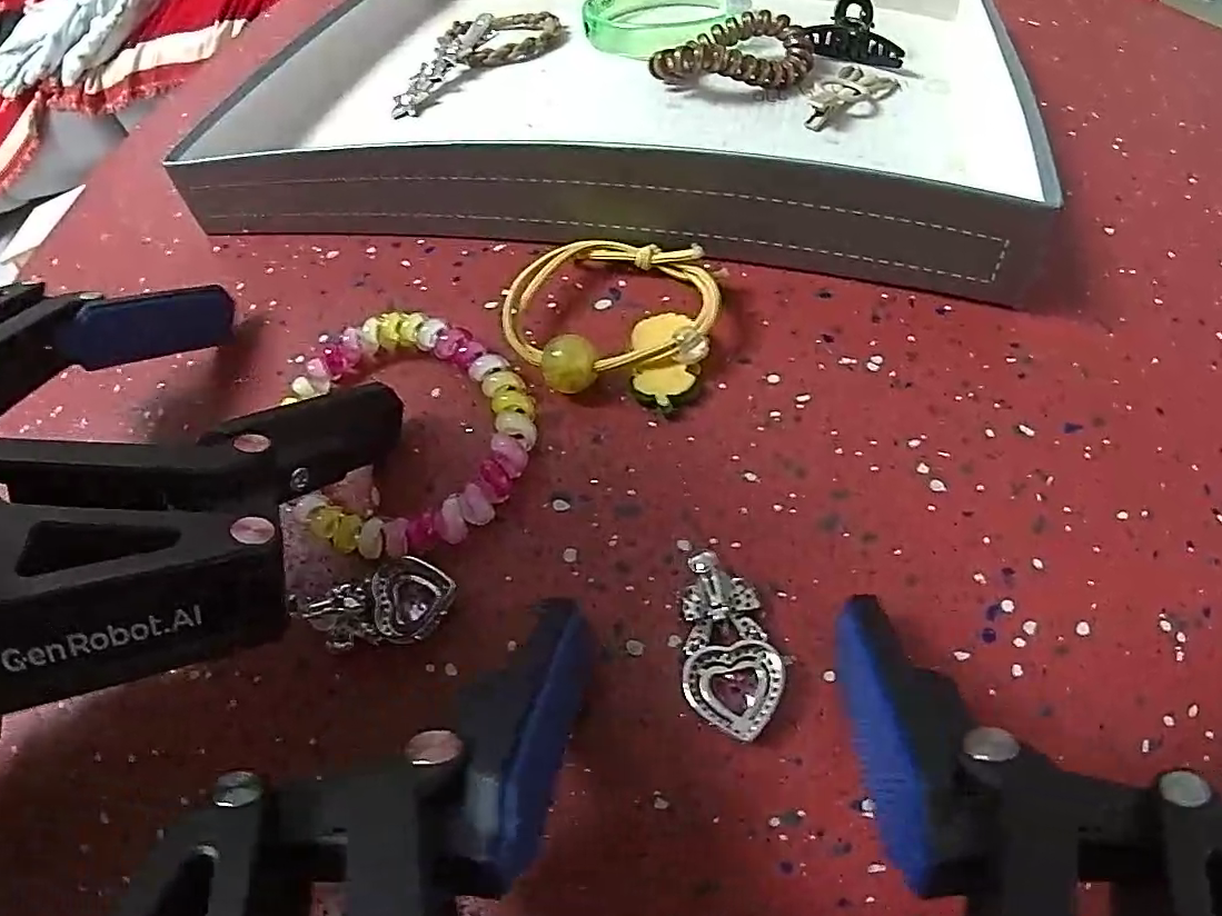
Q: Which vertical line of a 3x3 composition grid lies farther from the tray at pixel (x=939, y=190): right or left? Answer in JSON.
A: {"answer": "left"}
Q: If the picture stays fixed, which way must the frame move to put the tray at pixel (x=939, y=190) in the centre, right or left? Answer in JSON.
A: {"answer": "right"}
